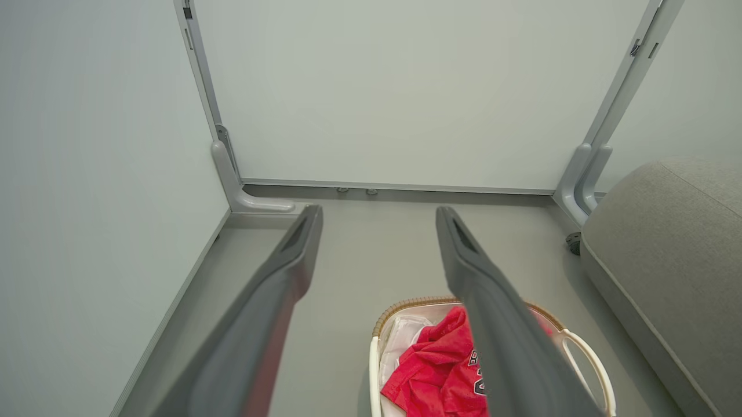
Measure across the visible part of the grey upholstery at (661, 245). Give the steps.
Physical size ~ 38.9 cm
Edge pixels: (661, 160), (661, 379)
Size in the image = 379 - 160 = 219 px
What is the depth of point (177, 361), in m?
0.483
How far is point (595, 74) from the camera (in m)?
0.650
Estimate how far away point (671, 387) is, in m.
0.432
